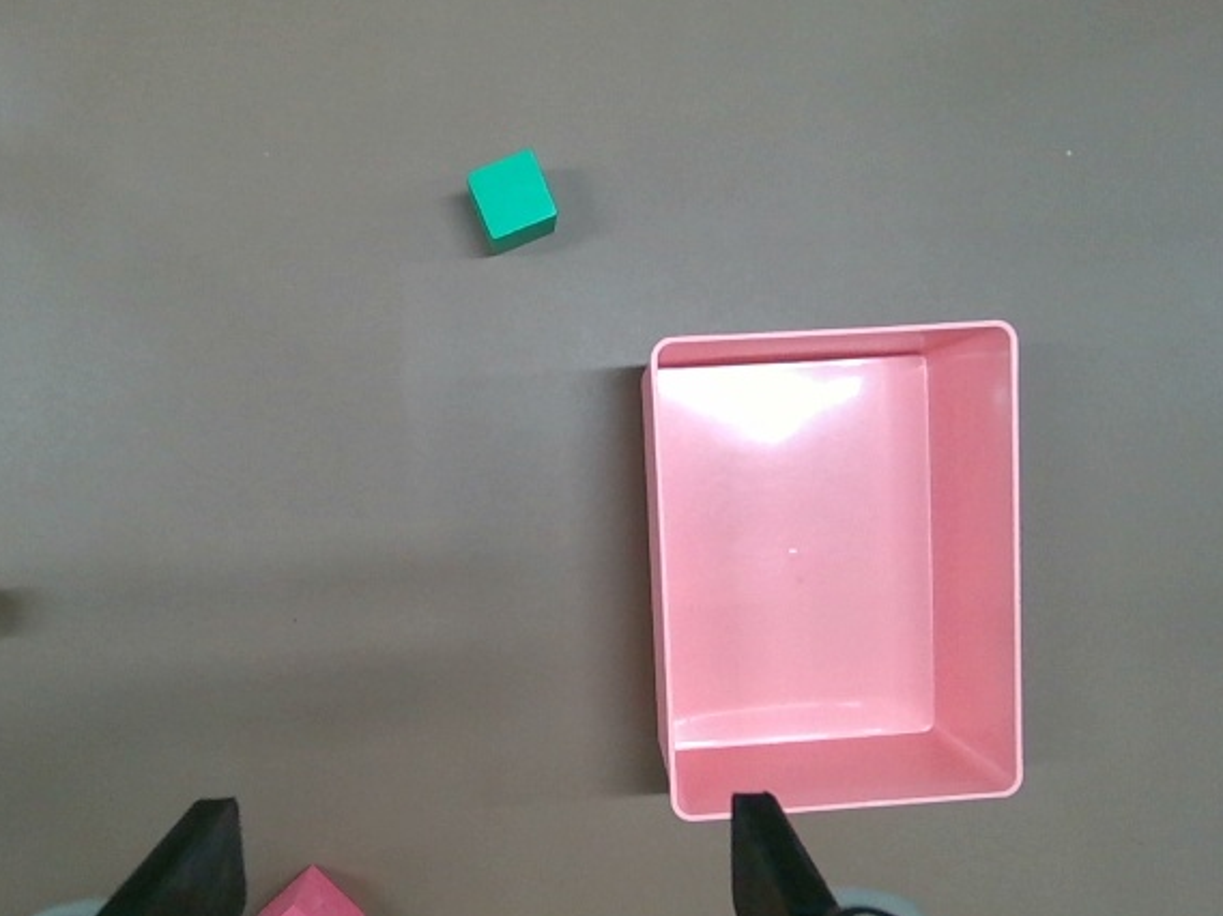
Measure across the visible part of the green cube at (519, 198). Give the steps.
Real span ~ 4.9 cm
Edge pixels: (481, 214), (546, 187)
Apparent span = sqrt((546 - 481)**2 + (214 - 187)**2) = 70 px
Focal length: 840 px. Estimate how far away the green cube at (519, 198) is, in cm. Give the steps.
Depth = focal length * real span / apparent span = 840 * 4.9 / 70 = 58.8 cm
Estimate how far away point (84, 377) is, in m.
0.61
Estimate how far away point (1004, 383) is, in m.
0.56
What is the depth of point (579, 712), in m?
0.65
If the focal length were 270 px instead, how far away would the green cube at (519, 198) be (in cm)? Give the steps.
Depth = focal length * real span / apparent span = 270 * 4.9 / 70 = 18.9 cm
